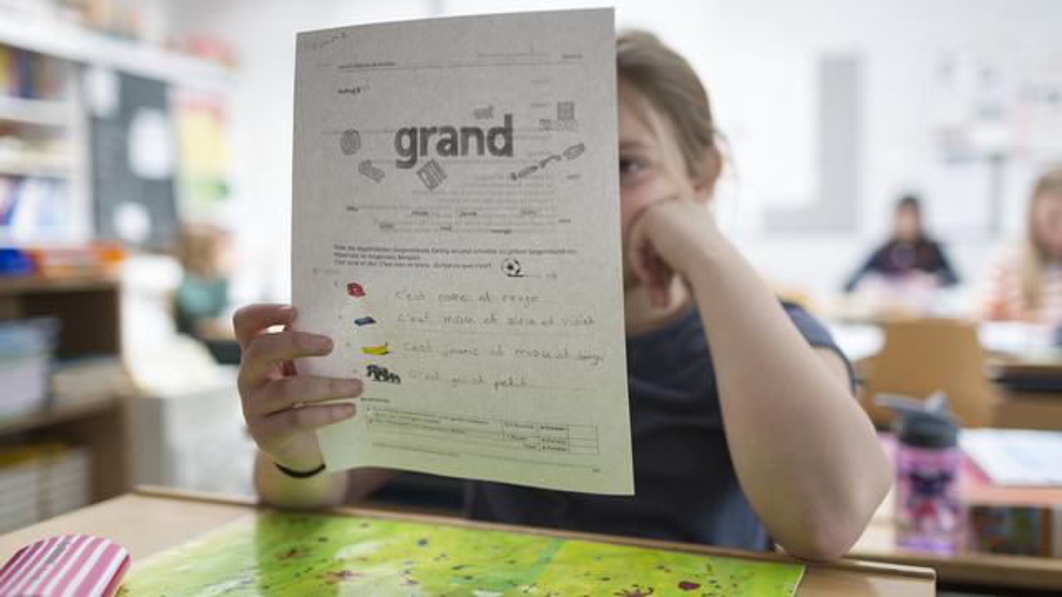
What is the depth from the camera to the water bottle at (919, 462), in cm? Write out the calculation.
Edge pixels: (915, 398), (937, 552)
Actual size across the view ≈ 20.8 cm
Size in pixels = sqrt((937 - 915)^2 + (552 - 398)^2) = 156 px
Focal length ≈ 890 px
Distance from the camera = focal length * actual size / size in pixels = 890 * 20.8 / 156 = 118.7 cm
